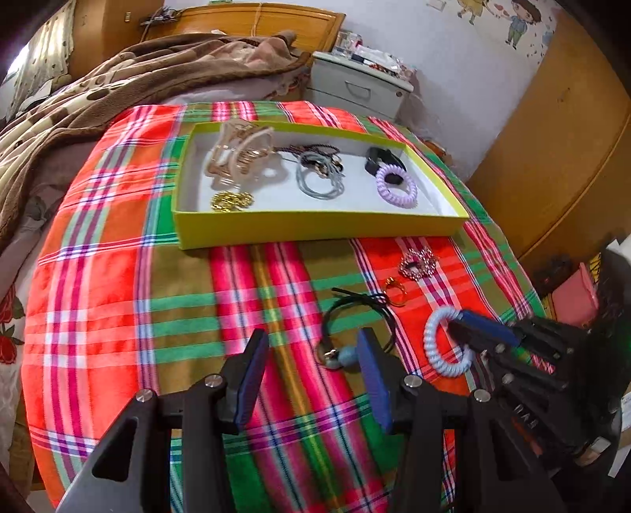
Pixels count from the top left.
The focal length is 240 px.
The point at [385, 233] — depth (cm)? approx. 20.3 centimeters
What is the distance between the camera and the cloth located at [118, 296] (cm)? approx. 11.8 centimeters
